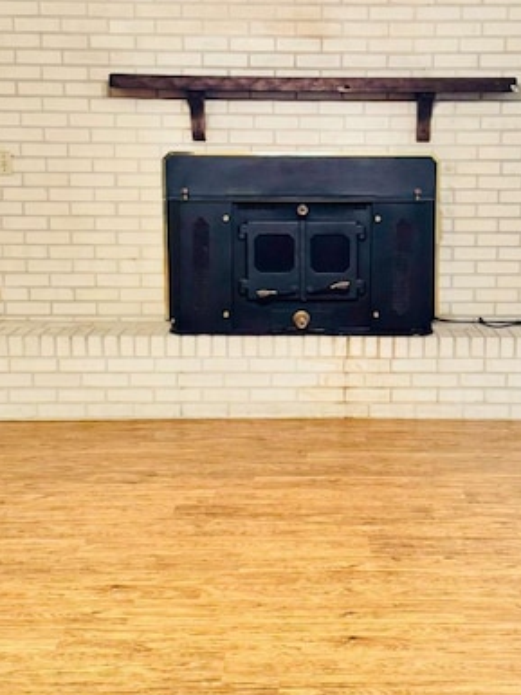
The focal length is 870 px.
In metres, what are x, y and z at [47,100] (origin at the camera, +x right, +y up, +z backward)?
(-0.99, 1.17, -4.14)

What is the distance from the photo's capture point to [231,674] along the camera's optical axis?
227 cm

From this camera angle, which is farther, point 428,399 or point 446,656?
point 428,399

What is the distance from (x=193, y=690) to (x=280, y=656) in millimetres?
243

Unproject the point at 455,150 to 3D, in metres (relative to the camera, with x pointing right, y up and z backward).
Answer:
(0.93, 0.93, -4.02)

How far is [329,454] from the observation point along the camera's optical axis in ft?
12.1

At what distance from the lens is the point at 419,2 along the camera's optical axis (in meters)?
3.91

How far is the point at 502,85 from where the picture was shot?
379cm

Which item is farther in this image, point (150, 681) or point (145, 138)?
point (145, 138)

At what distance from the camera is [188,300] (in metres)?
4.14

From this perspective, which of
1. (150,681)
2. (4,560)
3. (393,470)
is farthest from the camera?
(393,470)

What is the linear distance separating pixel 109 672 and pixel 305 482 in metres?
1.26

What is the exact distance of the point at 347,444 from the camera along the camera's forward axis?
3779mm

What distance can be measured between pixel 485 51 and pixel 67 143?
202cm

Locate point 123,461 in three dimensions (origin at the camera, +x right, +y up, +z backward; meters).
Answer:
(-0.55, -0.45, -3.68)

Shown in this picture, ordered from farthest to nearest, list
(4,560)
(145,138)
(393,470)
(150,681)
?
1. (145,138)
2. (393,470)
3. (4,560)
4. (150,681)

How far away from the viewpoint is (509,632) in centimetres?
240

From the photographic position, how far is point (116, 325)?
424 centimetres

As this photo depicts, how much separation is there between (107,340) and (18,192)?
2.79 ft

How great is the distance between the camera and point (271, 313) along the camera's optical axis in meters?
4.13

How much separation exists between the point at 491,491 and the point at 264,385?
1.24m

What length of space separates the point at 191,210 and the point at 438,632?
2.35 metres
